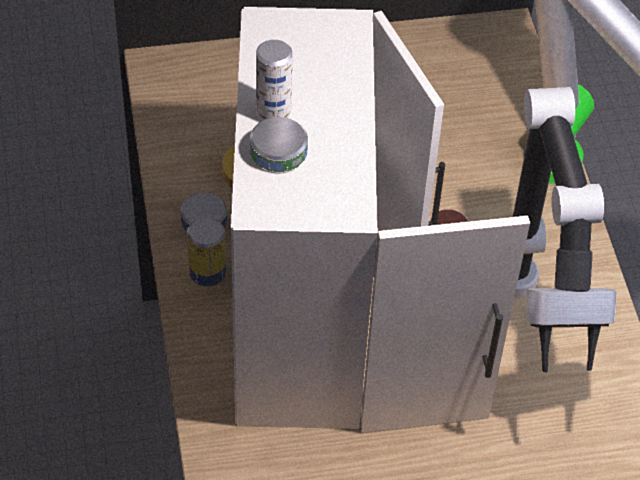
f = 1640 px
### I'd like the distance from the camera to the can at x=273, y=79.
around 2.37 m

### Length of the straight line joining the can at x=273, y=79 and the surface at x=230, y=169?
around 0.71 m

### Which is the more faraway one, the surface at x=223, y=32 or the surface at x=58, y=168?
the surface at x=58, y=168

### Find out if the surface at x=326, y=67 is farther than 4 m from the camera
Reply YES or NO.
NO

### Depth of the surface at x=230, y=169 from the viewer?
around 3.06 m

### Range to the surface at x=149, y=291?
around 3.93 m

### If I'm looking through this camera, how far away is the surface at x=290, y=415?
around 2.72 m

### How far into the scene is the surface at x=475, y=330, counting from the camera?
around 2.55 m

